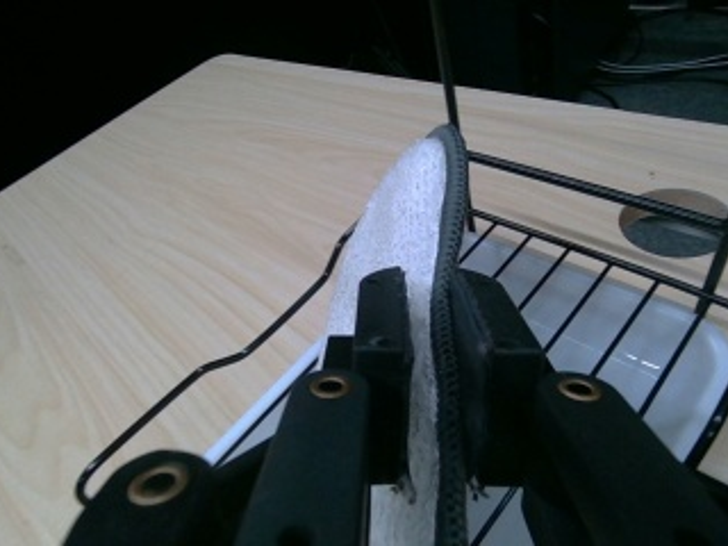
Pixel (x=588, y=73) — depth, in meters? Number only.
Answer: 1.309
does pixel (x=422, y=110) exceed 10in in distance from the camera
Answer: Yes.
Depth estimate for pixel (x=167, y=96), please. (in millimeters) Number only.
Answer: 541
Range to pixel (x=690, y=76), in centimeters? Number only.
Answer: 123.5
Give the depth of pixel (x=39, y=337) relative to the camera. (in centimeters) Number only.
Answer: 31.7
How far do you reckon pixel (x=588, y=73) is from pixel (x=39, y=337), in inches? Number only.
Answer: 55.3
